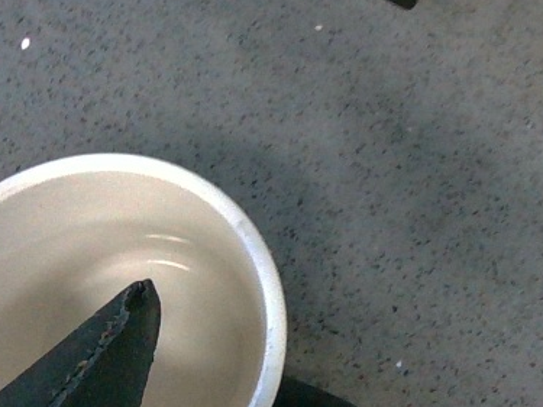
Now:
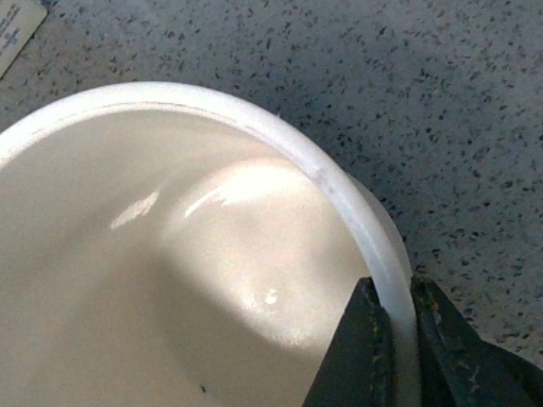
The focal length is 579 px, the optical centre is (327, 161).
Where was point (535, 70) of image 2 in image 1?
[141, 53]
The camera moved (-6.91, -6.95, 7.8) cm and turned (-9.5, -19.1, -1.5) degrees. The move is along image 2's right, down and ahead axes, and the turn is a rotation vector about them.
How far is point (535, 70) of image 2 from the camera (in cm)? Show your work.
In image 1: (141, 53)
Lens distortion: small
Corrected for the turn = (141, 53) rotated by (9.5, 19.1, 1.5) degrees = (341, -46)
Shift in x = 341 - 535 = -194 px
Pixels from centre = 341 - 327 = 14 px
Depth = (focal length * move right - pixels from centre * move ahead) / shift = (579 * (-6.91) - 14 * 7.8) / (-194) = (-4000.89 - 109.2) / (-194) = -4110.09 / (-194) = 21.2 cm
